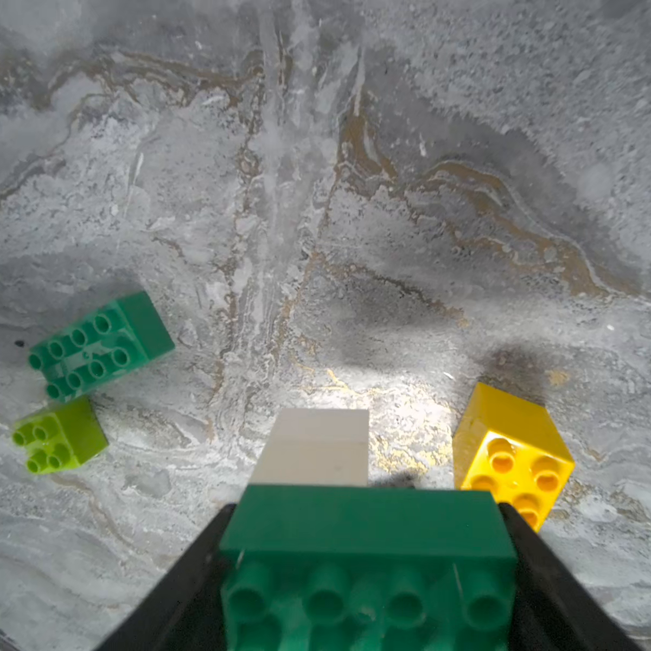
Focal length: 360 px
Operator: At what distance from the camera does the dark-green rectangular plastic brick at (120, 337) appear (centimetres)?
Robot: Its depth is about 17.2 cm.
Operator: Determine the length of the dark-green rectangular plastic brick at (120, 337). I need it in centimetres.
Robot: Estimated 6.6 cm.
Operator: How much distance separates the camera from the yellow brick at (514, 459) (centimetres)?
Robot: That's 13.1 cm.
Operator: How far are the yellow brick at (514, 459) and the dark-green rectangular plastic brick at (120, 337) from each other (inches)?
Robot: Approximately 7.0 in.
